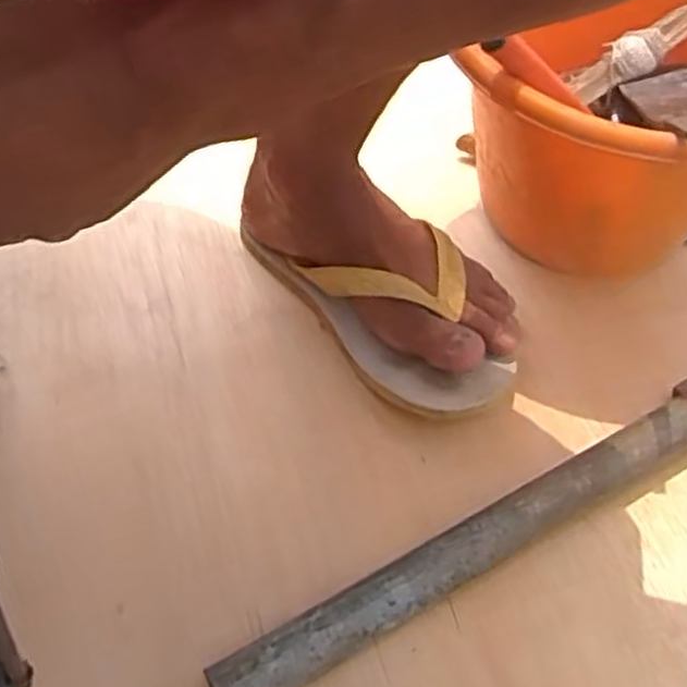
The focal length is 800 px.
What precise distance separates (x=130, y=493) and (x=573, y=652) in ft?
0.773

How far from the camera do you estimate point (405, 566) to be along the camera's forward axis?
0.378 metres

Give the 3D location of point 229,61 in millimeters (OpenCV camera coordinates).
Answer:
(-31, -77, 217)

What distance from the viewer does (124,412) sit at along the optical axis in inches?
18.62

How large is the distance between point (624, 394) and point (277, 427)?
8.24 inches

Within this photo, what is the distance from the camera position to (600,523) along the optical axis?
415 mm

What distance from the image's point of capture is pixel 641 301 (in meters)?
0.542

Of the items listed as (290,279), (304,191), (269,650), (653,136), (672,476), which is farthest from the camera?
(290,279)

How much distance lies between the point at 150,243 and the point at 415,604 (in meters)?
0.328

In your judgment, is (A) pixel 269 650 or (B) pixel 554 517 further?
(B) pixel 554 517

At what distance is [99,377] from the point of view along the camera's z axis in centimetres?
49.1

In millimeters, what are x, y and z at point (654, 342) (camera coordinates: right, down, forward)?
(202, -1, 513)

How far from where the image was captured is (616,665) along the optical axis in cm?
37.1

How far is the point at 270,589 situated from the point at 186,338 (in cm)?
18.0

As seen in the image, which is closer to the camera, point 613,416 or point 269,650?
point 269,650

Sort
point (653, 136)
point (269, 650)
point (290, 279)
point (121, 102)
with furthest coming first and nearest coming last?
point (290, 279), point (653, 136), point (269, 650), point (121, 102)

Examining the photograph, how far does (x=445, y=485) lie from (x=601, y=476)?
81mm

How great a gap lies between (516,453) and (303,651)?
0.168 metres

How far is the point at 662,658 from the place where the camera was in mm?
374

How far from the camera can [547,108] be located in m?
0.400

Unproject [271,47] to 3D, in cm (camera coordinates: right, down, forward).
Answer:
(-2.0, -8.1, 21.5)

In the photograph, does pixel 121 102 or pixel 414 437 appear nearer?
pixel 121 102

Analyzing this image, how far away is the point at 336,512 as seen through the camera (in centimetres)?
43.4
